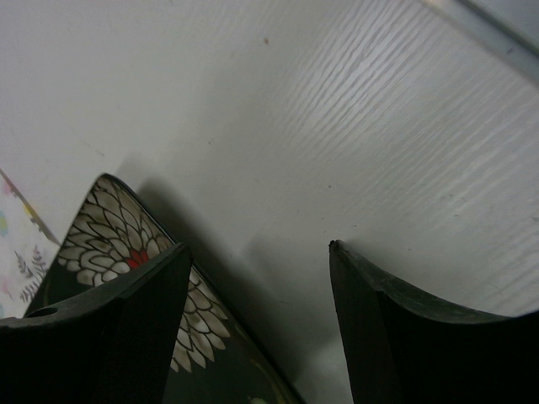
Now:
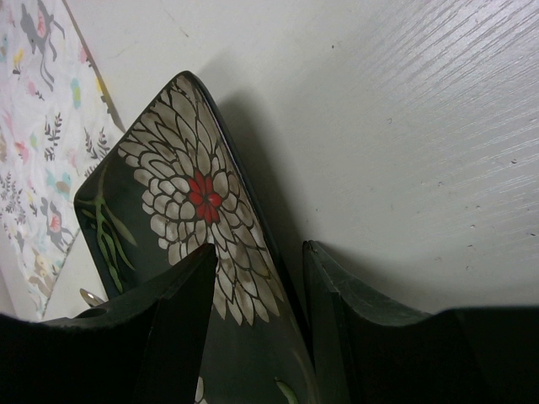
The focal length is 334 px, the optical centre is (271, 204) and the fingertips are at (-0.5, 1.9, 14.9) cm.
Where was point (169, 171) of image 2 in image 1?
[108, 261]
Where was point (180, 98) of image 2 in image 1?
[103, 195]
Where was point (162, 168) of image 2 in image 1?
[101, 262]
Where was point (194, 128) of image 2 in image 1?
[120, 215]
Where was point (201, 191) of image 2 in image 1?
[140, 265]
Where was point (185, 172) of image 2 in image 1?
[122, 255]
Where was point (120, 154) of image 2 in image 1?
[60, 263]
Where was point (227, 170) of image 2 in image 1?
[154, 235]
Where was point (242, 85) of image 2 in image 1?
[151, 174]
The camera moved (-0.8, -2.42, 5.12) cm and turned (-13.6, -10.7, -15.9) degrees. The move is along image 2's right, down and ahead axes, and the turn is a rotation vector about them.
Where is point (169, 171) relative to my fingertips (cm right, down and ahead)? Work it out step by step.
Same point in image 1: (108, 261)
Lens distortion: small
With the camera's turn undone = (108, 261) rotated by (13.6, 10.7, 15.9) degrees = (181, 145)
Disparity in y = 145 - 171 = -26 px
Pixels from centre = 145 - 204 = -59 px
Depth = (focal length × move down - pixels from centre × move ahead) / disparity = (334 × (-2.42) - (-59) × 5.12) / (-26) = (-808.28 - (-302.08)) / (-26) = -506.2 / (-26) = 19.5 cm
Right of the camera = (x - centre x) × depth / focal length = (169 - 271) × 19.5 / 334 = -6.0 cm
Down from the camera = (y - centre y) × depth / focal length = (171 - 204) × 19.5 / 334 = -1.9 cm
From the fingertips = (right, down, depth) - fingertips = (-6.0, -1.9, 19.5) - (-0.5, 1.9, 14.9) = (-5.5, -3.8, 4.6) cm
Between the fingers? no
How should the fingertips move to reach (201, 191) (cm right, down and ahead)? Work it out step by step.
Same point in image 1: (140, 265)
Lens distortion: small
With the camera's turn undone = (140, 265) rotated by (13.6, 10.7, 15.9) degrees = (207, 157)
Disparity in y = 157 - 191 = -34 px
Pixels from centre = 157 - 204 = -47 px
Depth = (focal length × move down - pixels from centre × move ahead) / disparity = (334 × (-2.42) - (-47) × 5.12) / (-34) = (-808.28 - (-240.64)) / (-34) = -567.64 / (-34) = 16.7 cm
Right of the camera = (x - centre x) × depth / focal length = (201 - 271) × 16.7 / 334 = -3.5 cm
Down from the camera = (y - centre y) × depth / focal length = (191 - 204) × 16.7 / 334 = -0.7 cm
From the fingertips = (right, down, depth) - fingertips = (-3.5, -0.7, 16.7) - (-0.5, 1.9, 14.9) = (-3.0, -2.6, 1.8) cm
Between the fingers? no
